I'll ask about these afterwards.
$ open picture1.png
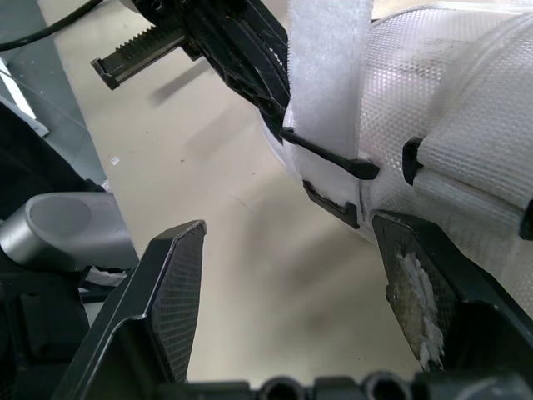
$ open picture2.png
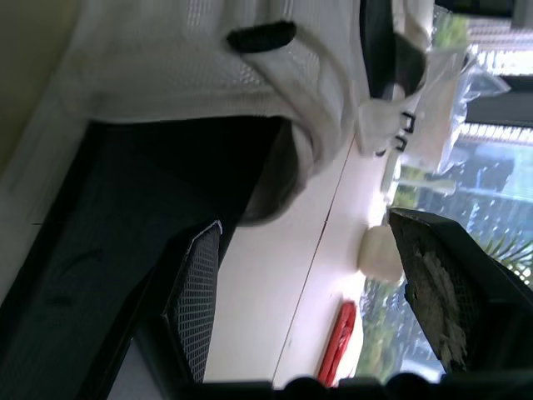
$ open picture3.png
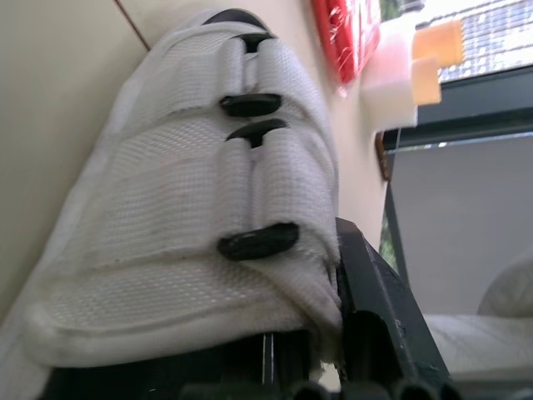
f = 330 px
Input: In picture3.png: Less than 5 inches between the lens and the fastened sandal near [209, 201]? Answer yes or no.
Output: yes
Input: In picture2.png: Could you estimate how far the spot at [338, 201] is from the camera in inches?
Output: 13.8 inches
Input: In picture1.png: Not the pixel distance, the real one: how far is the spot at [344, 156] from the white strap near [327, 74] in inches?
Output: 0.9 inches
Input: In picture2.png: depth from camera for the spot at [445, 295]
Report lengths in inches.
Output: 2.8 inches
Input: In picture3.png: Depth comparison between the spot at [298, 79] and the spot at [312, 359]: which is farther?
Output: the spot at [298, 79]
